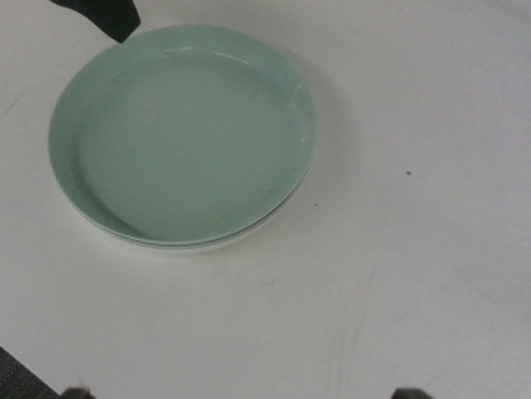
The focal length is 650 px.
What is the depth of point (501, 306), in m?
0.393
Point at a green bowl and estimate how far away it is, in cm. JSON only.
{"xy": [183, 137], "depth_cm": 46.5}
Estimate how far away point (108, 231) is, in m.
0.424
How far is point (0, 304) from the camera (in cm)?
42.7
